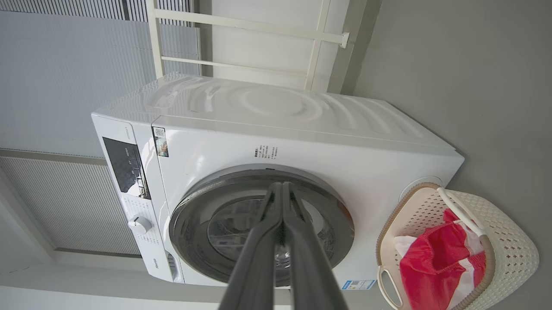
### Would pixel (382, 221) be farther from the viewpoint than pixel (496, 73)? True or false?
True

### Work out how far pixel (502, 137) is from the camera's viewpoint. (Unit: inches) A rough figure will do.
16 inches

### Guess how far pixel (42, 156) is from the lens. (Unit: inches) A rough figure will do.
53 inches

